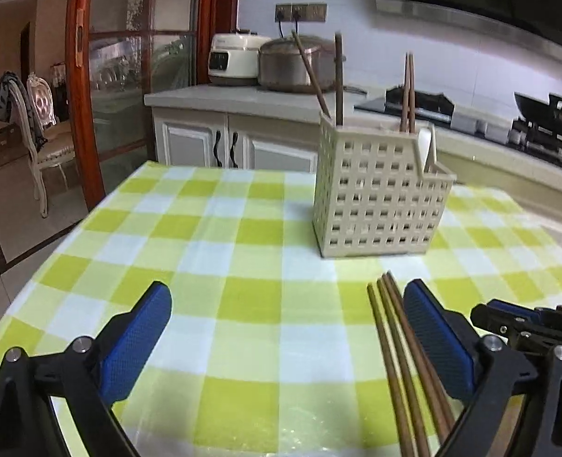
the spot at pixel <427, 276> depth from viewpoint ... 29.4 cm
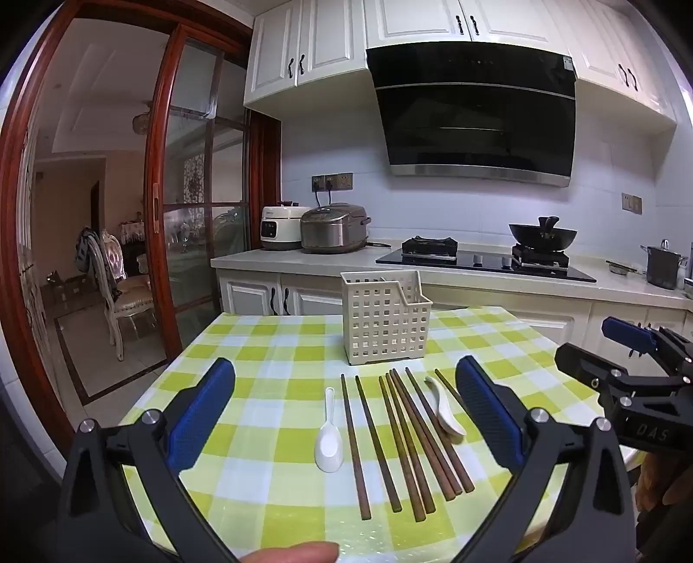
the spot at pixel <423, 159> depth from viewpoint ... 109.9 cm
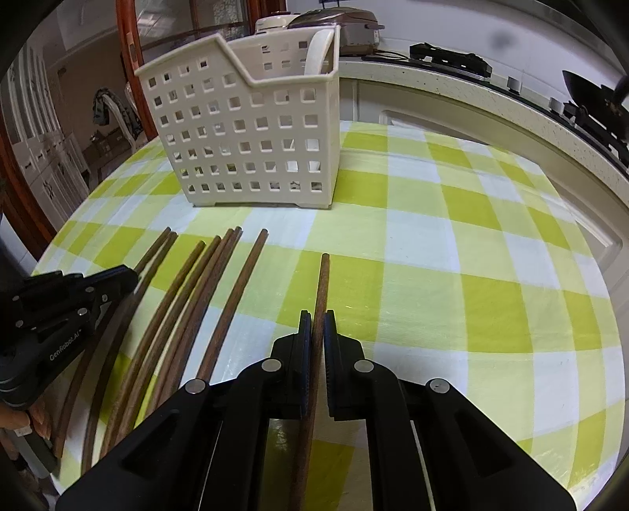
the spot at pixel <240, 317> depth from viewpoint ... 13.8 cm
